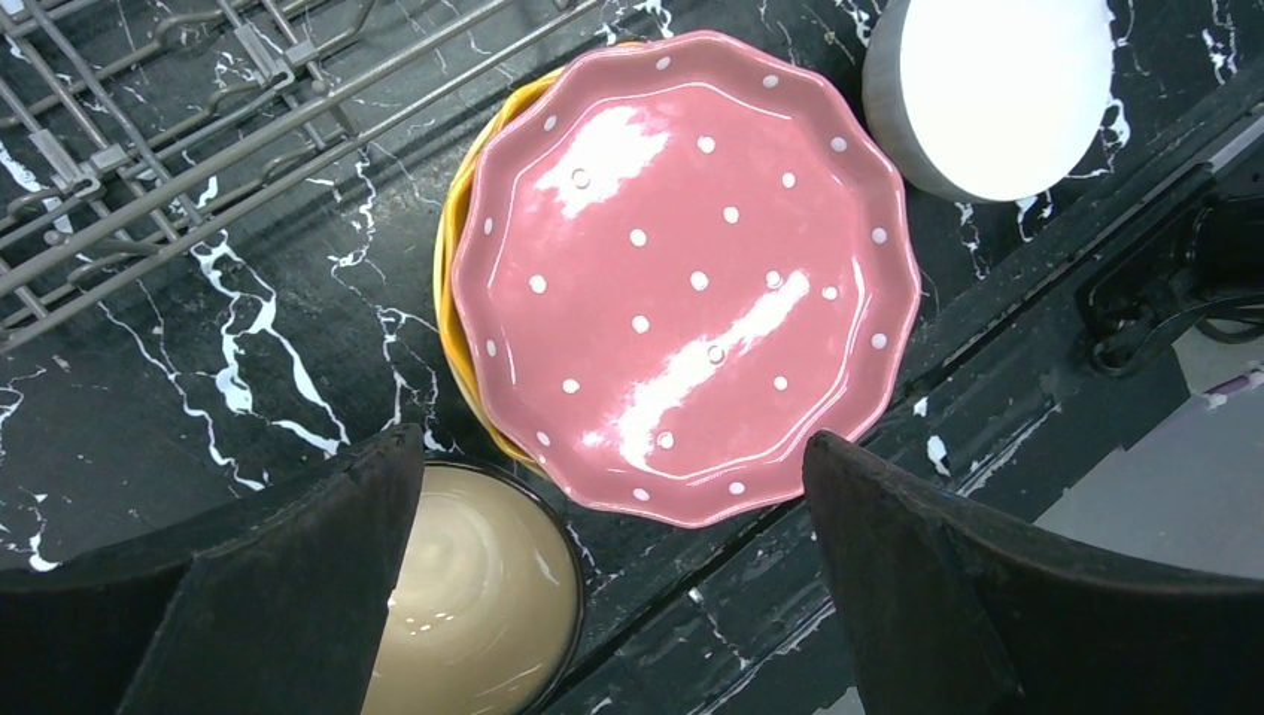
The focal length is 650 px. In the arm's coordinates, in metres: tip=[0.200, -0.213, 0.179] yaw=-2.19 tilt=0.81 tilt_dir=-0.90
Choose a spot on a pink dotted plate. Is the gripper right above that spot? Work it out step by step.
Pink dotted plate: at (686, 291)
Going straight down, the gripper lands at: (534, 377)
Offset right in the image ~ 0.064 m
Offset up in the image ~ 0.034 m
Image right, in the arm's axes = (cos(yaw), sin(yaw)) = (cos(-2.19), sin(-2.19)) = (-0.580, -0.814)
Image up, in the arm's axes = (-sin(yaw), cos(yaw)) = (0.814, -0.580)
Move = offset right * image right + offset up * image up = 0.064 * (-0.580, -0.814) + 0.034 * (0.814, -0.580) = (-0.009, -0.072) m
New position = tip + move = (0.200, -0.213) + (-0.009, -0.072) = (0.191, -0.285) m
Distance to move = sqrt((-0.009)**2 + (-0.072)**2) = 0.073 m
Lined up (within 0.02 m)? 0.073 >= 0.02, so no
